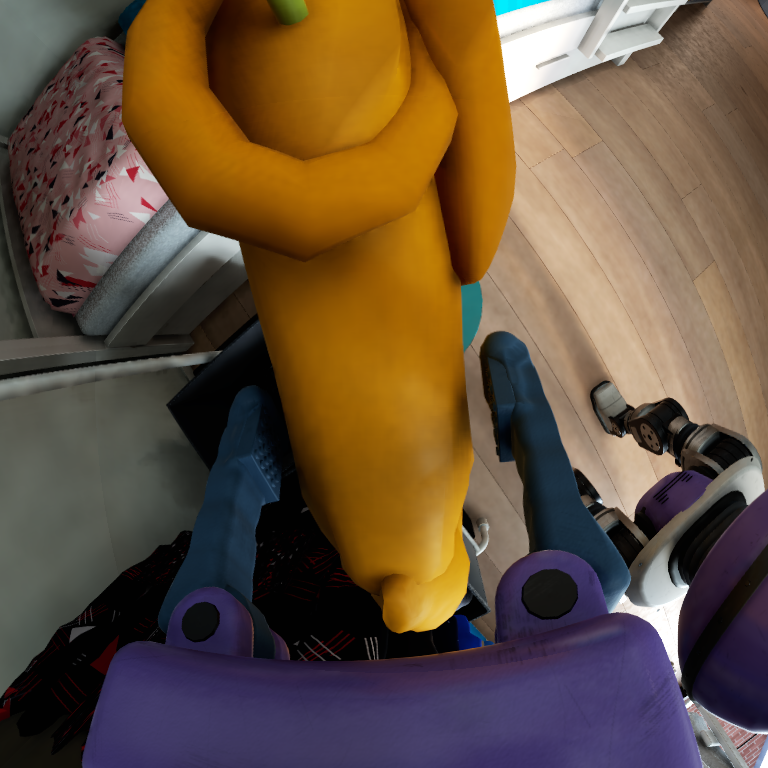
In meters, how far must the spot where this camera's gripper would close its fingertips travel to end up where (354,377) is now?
0.048

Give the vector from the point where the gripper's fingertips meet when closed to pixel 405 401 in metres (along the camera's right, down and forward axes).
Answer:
(0.008, 0.001, -0.042)

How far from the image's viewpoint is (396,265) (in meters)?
0.075

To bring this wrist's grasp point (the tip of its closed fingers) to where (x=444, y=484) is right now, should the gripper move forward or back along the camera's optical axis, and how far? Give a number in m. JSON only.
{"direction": "back", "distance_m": 0.024}

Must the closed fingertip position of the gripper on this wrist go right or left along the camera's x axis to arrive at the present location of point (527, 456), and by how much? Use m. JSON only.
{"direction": "right", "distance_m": 0.036}

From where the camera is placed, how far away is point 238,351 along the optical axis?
0.837 meters

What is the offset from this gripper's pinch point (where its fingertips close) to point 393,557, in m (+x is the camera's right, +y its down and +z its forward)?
(0.006, 0.059, -0.012)

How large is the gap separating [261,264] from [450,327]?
5.0 cm

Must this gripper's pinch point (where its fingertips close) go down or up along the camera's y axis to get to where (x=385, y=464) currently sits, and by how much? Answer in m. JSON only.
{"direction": "down", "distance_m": 0.019}

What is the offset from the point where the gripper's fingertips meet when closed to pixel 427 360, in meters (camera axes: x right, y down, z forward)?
(0.013, -0.009, -0.045)

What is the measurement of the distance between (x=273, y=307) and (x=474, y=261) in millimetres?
49

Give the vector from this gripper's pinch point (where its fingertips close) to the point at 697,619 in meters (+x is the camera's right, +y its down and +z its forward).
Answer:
(0.421, 0.310, 0.153)

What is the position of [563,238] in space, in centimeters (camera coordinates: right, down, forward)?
(62.9, -51.0, 111.5)

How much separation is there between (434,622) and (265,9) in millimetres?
241

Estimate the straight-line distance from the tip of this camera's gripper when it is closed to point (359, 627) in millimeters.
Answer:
309

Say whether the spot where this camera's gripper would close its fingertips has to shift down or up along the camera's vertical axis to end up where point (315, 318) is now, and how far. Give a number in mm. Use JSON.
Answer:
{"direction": "up", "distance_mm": 18}

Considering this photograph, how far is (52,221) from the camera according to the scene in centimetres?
54.3

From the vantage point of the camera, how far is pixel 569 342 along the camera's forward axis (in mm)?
1163

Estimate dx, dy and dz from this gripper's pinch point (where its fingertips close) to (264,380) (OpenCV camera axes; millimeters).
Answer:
(-334, -13, 862)

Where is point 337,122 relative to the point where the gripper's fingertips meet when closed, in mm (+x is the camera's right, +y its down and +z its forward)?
(-5, -47, -86)
